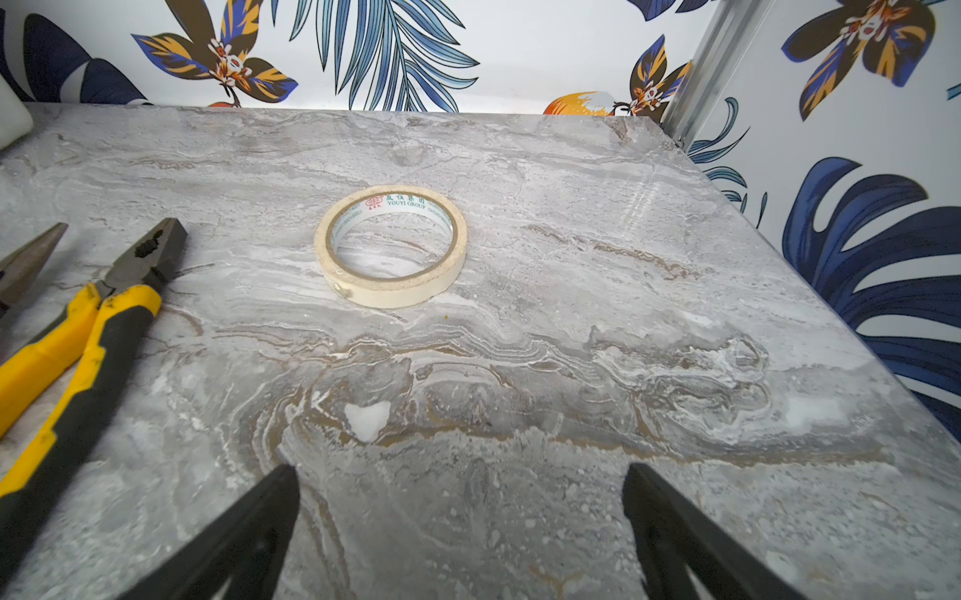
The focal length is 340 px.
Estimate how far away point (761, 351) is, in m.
0.201
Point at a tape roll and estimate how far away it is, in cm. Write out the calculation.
Position in the image: (375, 292)
Edge pixels: (315, 246), (465, 246)
Size in pixels = 465 - 315 = 150 px
Real size ~ 9.3 cm
Depth = focal length * real size / size in pixels = 340 * 9.3 / 150 = 21.1 cm
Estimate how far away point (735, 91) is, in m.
0.343
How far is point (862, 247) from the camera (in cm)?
25.2
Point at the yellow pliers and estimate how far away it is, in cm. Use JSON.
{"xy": [98, 330], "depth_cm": 16.2}
